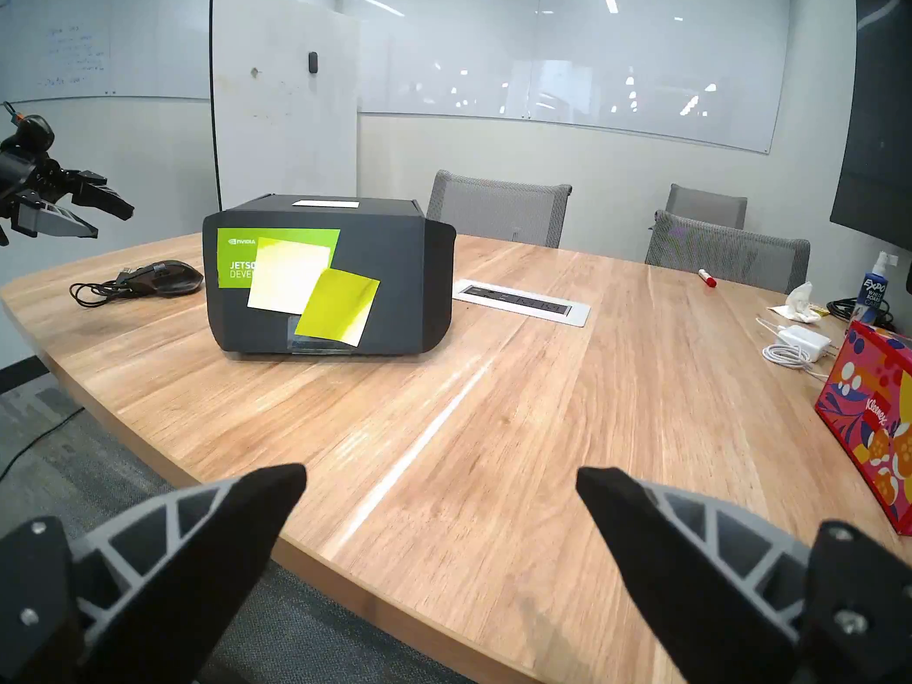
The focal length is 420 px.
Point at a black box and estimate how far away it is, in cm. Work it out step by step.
Location: (389, 245)
Opposite edges: (205, 273), (452, 276)
Size in pixels = sqrt((452 - 205)**2 + (276 - 273)**2) = 247 px
True size ~ 27.8 cm
Depth = focal length * true size / size in pixels = 420 * 27.8 / 247 = 47.3 cm
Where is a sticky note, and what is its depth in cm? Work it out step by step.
Location: (342, 296)
Opposite edges: (326, 338), (349, 272)
Size in pixels = sqrt((349 - 326)**2 + (338 - 272)**2) = 70 px
True size ~ 7.5 cm
Depth = focal length * true size / size in pixels = 420 * 7.5 / 70 = 45.0 cm
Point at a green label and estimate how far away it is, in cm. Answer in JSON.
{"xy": [234, 242], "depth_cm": 43.6}
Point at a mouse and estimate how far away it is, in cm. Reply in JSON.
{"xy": [160, 278], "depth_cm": 62.7}
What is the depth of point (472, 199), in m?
1.33
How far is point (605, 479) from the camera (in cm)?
10.0
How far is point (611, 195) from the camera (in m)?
2.60
